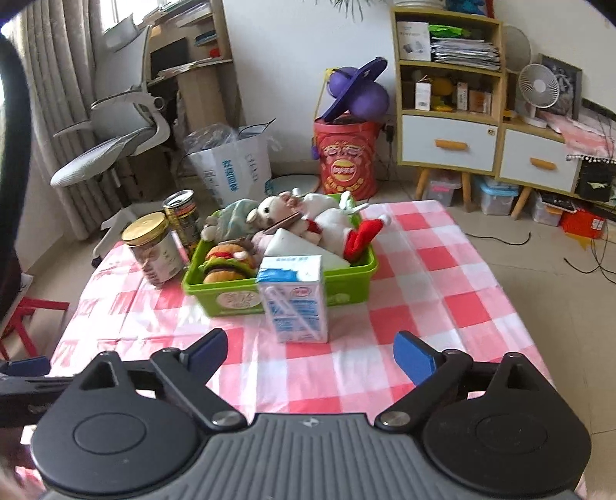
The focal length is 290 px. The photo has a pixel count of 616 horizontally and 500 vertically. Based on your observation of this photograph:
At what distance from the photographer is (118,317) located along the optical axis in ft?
1.353

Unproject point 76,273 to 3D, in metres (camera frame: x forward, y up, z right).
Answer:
(1.094, -0.033, -1.182)

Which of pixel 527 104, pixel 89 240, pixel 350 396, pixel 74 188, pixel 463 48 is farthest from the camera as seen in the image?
pixel 89 240

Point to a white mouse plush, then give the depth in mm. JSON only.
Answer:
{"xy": [277, 206], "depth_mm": 423}

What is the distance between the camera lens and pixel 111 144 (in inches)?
34.40

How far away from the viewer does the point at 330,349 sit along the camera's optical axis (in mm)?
331

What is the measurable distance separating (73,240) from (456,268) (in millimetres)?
1916

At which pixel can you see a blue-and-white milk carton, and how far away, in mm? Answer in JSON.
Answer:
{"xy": [295, 298], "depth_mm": 291}

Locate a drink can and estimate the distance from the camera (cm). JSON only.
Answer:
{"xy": [183, 215], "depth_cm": 42.0}

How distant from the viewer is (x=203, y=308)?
1.235 feet

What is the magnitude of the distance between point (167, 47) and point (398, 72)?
1421mm

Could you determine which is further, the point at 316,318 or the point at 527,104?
the point at 527,104

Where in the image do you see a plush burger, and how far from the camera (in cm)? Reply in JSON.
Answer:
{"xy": [227, 260], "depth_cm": 36.0}

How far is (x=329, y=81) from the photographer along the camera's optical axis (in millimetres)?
956

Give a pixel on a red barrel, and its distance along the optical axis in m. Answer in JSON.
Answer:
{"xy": [345, 158], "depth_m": 1.091}

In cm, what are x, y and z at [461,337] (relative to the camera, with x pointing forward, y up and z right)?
(31.3, -8.7, 18.7)

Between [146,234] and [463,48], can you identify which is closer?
[146,234]

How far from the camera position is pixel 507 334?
11.83 inches

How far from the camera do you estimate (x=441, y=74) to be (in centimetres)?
83.7

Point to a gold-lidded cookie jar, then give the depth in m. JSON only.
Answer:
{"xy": [152, 250], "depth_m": 0.412}

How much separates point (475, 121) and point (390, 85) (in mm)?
398

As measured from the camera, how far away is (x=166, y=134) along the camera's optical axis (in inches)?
42.35

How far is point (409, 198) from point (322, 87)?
60.6 centimetres
